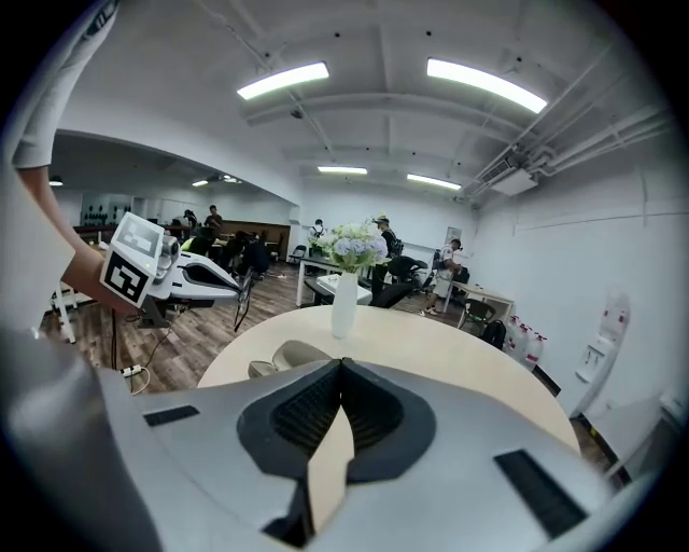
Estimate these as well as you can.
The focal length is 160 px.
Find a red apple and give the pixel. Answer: not in view
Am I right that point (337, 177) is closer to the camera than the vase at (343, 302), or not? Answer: nope
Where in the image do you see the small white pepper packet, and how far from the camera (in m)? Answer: small white pepper packet not found
